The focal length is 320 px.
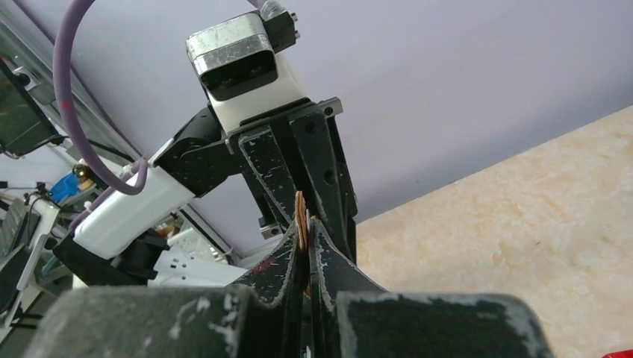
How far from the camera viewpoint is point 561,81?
62.4 centimetres

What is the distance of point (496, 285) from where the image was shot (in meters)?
0.49

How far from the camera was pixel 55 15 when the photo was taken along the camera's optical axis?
1.749 feet

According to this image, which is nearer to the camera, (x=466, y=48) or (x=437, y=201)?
(x=466, y=48)

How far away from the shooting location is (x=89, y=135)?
0.63 meters

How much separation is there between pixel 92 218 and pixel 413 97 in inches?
21.86

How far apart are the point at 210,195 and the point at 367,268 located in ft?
1.29

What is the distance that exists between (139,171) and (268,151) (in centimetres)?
18.2

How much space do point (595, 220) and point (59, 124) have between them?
0.94 m

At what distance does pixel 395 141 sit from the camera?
26.72 inches

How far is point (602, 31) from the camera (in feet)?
1.90

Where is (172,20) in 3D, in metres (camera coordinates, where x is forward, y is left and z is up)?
(0.546, 0.247, 0.274)

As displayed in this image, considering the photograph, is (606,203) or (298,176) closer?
(298,176)

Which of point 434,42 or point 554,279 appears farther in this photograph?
point 434,42

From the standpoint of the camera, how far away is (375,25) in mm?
557

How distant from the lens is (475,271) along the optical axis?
1.716 feet

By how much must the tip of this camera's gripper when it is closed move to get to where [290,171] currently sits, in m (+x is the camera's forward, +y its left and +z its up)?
(0.054, 0.012, 0.027)

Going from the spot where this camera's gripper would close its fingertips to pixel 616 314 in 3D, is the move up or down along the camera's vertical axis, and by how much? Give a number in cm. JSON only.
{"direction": "down", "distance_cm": 14.5}

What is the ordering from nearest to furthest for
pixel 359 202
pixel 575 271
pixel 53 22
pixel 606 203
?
pixel 575 271 → pixel 606 203 → pixel 53 22 → pixel 359 202

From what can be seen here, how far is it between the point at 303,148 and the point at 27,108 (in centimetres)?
50.4

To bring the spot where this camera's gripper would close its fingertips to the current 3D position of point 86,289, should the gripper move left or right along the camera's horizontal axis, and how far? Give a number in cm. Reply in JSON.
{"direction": "left", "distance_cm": 2.0}

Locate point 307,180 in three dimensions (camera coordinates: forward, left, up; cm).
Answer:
(20.4, 0.6, 0.1)

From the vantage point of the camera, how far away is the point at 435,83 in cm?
61.6

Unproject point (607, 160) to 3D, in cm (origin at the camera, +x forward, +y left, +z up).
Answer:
(55.3, -50.5, 3.6)

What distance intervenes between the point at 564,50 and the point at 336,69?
42.7 centimetres

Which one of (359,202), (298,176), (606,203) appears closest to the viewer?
(298,176)

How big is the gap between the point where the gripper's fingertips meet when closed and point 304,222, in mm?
19
